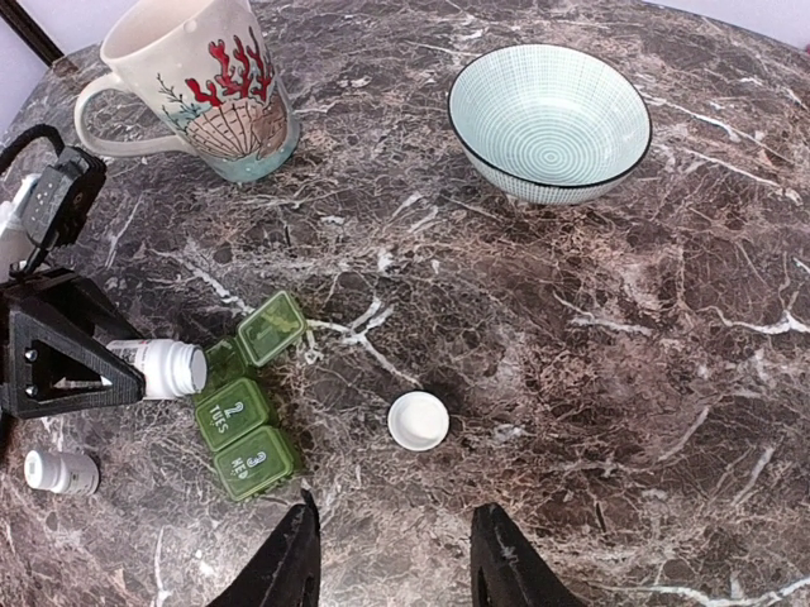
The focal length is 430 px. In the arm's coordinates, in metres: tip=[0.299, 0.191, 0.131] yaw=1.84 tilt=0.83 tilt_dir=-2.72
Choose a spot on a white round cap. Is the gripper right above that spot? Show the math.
White round cap: pixel (418, 416)
Where the gripper would land: (436, 493)
Offset right in the image ~ -0.008 m
Offset up in the image ~ 0.039 m
Image right, in the arm's axes = (cos(yaw), sin(yaw)) = (cos(1.84), sin(1.84)) = (-0.266, 0.964)
Image up, in the arm's axes = (-sin(yaw), cos(yaw)) = (-0.964, -0.266)
Move = offset right * image right + offset up * image up = -0.008 * (-0.266, 0.964) + 0.039 * (-0.964, -0.266) = (-0.035, -0.018) m
Goal = tip + move = (0.299, 0.191) + (-0.035, -0.018) = (0.264, 0.173) m
Distance to move = sqrt((-0.035)**2 + (-0.018)**2) = 0.039 m
Lined up (within 0.02 m)? 0.039 >= 0.02, so no
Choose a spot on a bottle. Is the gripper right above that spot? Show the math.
Bottle: pixel (60, 473)
Where the gripper would land: (436, 493)
Offset right in the image ~ -0.238 m
Offset up in the image ~ -0.012 m (as if seen from straight overhead; perspective puts the point's pixel above the landing spot)
Image right, in the arm's axes = (cos(yaw), sin(yaw)) = (cos(1.84), sin(1.84)) = (-0.266, 0.964)
Image up, in the arm's axes = (-sin(yaw), cos(yaw)) = (-0.964, -0.266)
Move = offset right * image right + offset up * image up = -0.238 * (-0.266, 0.964) + (-0.012) * (-0.964, -0.266) = (0.075, -0.226) m
Goal = tip + move = (0.299, 0.191) + (0.075, -0.226) = (0.374, -0.035) m
Distance to move = sqrt(0.075**2 + (-0.226)**2) = 0.238 m
Lined up (within 0.02 m)? 0.238 >= 0.02, so no
